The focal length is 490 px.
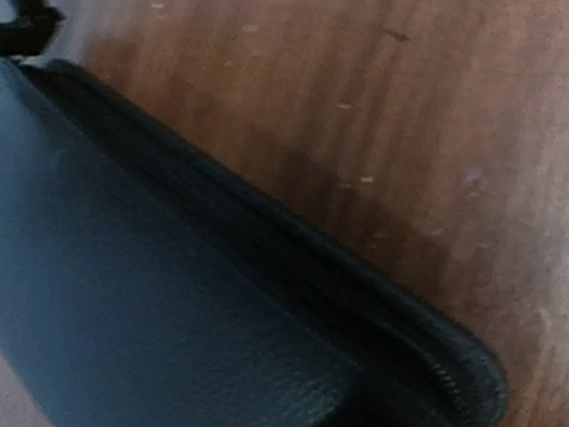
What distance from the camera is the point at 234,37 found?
0.152 m

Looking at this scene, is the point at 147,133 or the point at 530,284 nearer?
the point at 530,284

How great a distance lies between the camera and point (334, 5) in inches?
5.33

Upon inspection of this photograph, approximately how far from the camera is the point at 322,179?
0.433 feet

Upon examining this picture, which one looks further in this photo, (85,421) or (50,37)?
(50,37)

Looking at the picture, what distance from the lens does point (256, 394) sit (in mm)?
101

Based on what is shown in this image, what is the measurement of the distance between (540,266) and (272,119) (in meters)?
0.083

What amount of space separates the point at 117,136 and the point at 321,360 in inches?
3.59

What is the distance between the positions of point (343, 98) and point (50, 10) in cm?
13.2

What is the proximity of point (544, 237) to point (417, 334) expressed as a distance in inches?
1.49

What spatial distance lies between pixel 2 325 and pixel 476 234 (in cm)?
15.5

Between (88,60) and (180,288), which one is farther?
(88,60)

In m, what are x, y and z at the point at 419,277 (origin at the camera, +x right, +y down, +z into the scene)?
(0.033, 0.015, 0.117)

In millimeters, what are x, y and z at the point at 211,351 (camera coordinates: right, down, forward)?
(-17, 31, 107)

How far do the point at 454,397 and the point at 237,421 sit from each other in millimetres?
49

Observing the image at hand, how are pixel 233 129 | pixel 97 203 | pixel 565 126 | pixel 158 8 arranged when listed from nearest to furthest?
pixel 565 126
pixel 97 203
pixel 233 129
pixel 158 8

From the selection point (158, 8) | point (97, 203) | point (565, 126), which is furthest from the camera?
point (158, 8)

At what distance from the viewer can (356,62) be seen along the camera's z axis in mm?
130

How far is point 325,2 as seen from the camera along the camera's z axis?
0.137m

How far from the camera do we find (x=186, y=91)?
159mm

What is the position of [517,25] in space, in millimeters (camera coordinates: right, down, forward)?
(57, -49, 109)

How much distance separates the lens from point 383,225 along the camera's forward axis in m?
0.122

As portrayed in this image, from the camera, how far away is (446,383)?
0.100 meters
